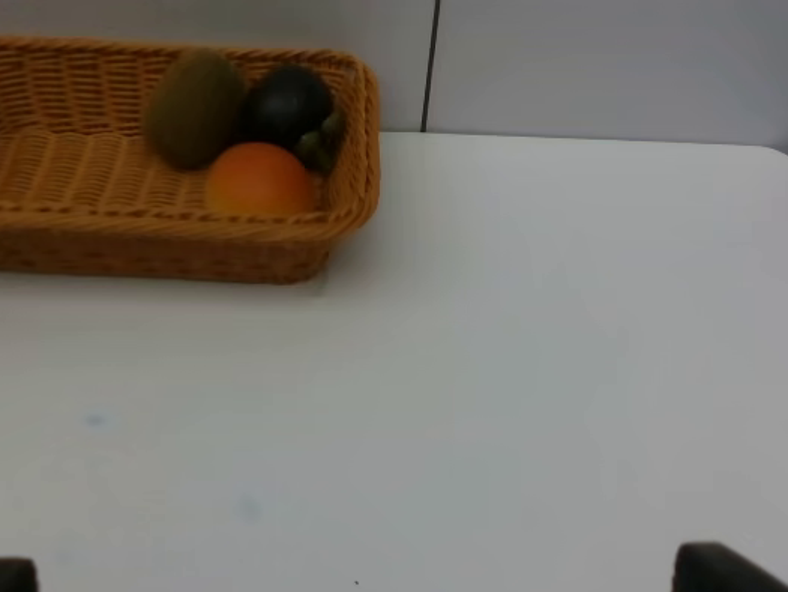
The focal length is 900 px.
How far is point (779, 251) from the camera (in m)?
0.639
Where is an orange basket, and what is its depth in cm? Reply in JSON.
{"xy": [14, 158], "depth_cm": 70.0}
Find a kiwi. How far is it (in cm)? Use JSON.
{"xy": [189, 119], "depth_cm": 65.5}
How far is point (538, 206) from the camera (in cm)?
67.1
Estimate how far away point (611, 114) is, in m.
0.725
